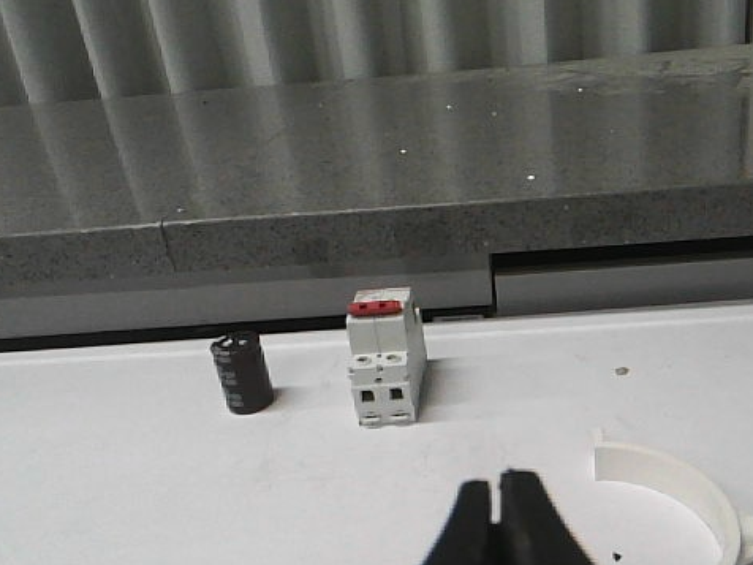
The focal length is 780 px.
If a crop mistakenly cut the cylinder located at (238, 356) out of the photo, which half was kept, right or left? right
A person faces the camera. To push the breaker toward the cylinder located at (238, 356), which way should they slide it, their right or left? right
